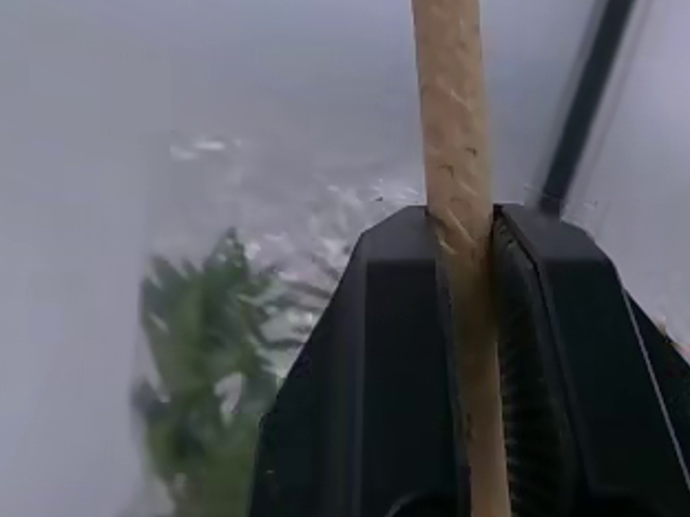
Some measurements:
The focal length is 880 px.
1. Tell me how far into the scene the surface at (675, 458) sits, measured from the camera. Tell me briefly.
About 6.4 cm from the camera.
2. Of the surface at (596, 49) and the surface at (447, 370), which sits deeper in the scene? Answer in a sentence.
It's the surface at (596, 49).
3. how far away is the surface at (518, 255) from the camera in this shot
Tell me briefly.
Maybe 8.2 cm.
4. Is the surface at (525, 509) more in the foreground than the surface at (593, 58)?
Yes.
